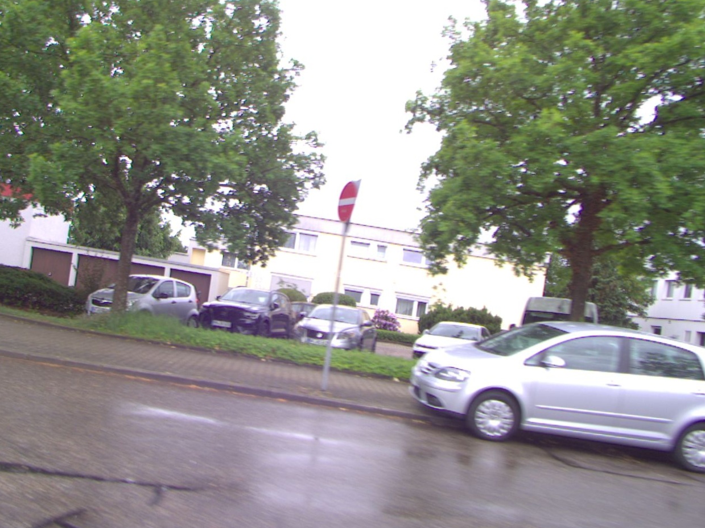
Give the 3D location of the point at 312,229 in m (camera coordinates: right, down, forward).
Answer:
(-2.37, -1.90, 32.54)

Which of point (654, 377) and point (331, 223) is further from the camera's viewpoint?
point (331, 223)

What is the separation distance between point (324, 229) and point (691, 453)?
26.2m

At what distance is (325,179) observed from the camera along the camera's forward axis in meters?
12.2

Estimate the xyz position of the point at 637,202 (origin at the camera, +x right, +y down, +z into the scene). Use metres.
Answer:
(4.73, -0.98, 10.11)

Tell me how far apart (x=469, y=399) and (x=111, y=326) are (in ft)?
23.5

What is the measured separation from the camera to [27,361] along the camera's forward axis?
23.4 ft

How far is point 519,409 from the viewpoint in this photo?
7.22 metres

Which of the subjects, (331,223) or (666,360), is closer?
(666,360)

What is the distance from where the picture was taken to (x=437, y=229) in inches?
489

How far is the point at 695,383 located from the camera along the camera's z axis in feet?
24.4

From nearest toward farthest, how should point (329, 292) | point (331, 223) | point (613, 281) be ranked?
point (329, 292) → point (331, 223) → point (613, 281)

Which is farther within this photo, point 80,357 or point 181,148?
point 181,148

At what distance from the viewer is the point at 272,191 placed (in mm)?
12834

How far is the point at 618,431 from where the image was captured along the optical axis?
7315 mm

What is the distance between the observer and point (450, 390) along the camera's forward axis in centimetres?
727

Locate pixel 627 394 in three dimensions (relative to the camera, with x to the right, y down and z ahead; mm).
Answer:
(3363, 1555, 7313)

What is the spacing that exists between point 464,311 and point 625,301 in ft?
39.9

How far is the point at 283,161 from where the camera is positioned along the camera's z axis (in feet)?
41.6

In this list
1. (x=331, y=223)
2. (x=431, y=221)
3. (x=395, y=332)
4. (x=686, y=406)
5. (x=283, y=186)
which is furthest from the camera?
(x=331, y=223)

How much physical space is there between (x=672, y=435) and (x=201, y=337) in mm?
7603

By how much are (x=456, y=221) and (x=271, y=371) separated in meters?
4.42

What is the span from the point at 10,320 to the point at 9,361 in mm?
4120
